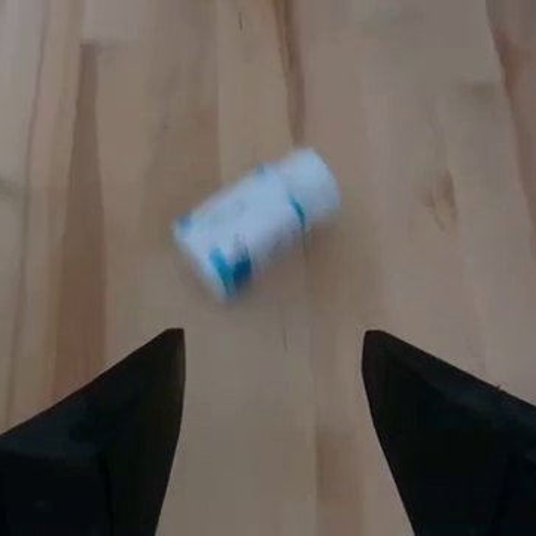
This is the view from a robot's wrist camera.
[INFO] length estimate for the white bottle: 84 mm.
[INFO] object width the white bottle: 41 mm.
